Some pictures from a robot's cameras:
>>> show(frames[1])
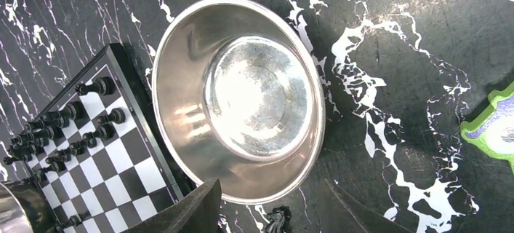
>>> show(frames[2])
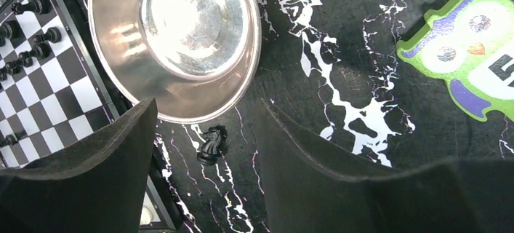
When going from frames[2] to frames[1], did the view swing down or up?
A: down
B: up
B
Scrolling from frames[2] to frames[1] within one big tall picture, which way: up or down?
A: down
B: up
B
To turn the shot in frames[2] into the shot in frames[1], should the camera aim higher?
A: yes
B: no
A
